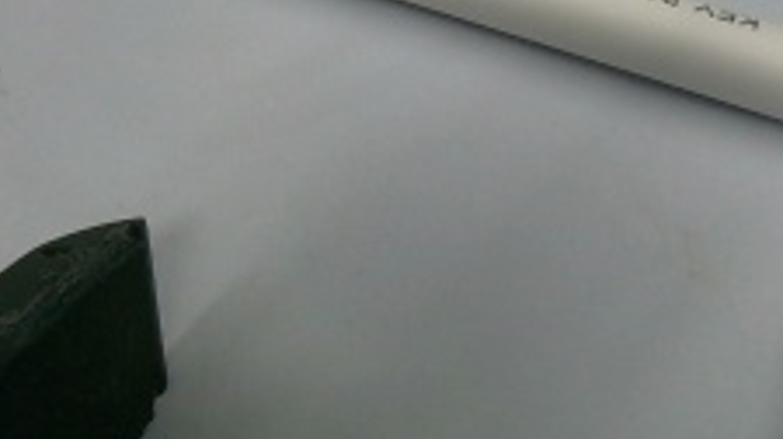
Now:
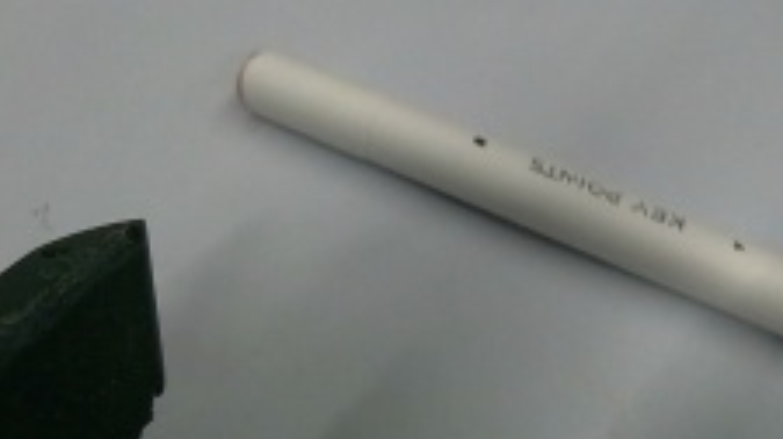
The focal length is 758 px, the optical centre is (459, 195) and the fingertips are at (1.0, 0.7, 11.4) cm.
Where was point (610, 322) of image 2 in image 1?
[676, 153]
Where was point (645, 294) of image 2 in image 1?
[716, 116]
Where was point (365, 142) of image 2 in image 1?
out of view
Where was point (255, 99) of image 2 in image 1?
out of view
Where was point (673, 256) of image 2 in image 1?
[748, 66]
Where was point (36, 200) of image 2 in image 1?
out of view
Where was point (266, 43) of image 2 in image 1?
out of view
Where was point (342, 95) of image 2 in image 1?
out of view
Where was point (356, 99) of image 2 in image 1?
out of view
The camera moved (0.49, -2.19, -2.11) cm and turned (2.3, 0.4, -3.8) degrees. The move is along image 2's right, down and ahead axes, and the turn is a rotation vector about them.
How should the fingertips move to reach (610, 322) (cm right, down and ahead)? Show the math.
Same point in image 1: (676, 153)
Lens distortion: small
With the camera's turn undone = (676, 153) rotated by (-2.3, -0.4, 3.8) degrees = (671, 198)
Parallax in y = 198 - 322 = -124 px
Pixels from centre = 198 - 195 = 3 px
Depth = (focal length × move down - pixels from centre × move ahead) / parallax = (758 × (-2.19) - 3 × (-2.11)) / (-124) = (-1660.02 - (-6.33)) / (-124) = -1653.69 / (-124) = 13.3 cm
Right of the camera = (x - centre x) × depth / focal length = (610 - 459) × 13.3 / 758 = 2.6 cm
Down from the camera = (y - centre y) × depth / focal length = (322 - 195) × 13.3 / 758 = 2.2 cm
From the fingertips = (right, down, depth) - fingertips = (2.6, 2.2, 13.3) - (1.0, 0.7, 11.4) = (1.6, 1.5, 1.9) cm
Would closing now pinch that exact spot? no
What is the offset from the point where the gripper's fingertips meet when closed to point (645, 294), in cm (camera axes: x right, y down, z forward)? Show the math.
Same point in image 1: (716, 116)
Lens distortion: small
With the camera's turn undone = (716, 116) rotated by (-2.3, -0.4, 3.8) degrees = (713, 164)
Parallax in y = 164 - 294 = -130 px
Pixels from centre = 164 - 195 = -31 px
Depth = (focal length × move down - pixels from centre × move ahead) / parallax = (758 × (-2.19) - (-31) × (-2.11)) / (-130) = (-1660.02 - 65.41) / (-130) = -1725.43 / (-130) = 13.3 cm
Right of the camera = (x - centre x) × depth / focal length = (645 - 459) × 13.3 / 758 = 3.3 cm
Down from the camera = (y - centre y) × depth / focal length = (294 - 195) × 13.3 / 758 = 1.7 cm
From the fingertips = (right, down, depth) - fingertips = (3.3, 1.7, 13.3) - (1.0, 0.7, 11.4) = (2.3, 1.0, 1.9) cm
Would closing now pinch that exact spot? no
